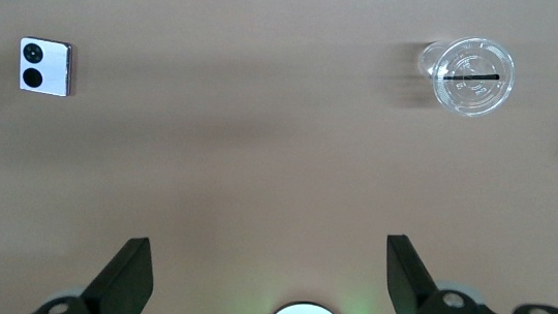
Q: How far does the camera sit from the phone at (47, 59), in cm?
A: It's roughly 62.2 cm from the lens.
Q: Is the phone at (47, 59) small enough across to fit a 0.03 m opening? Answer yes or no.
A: no
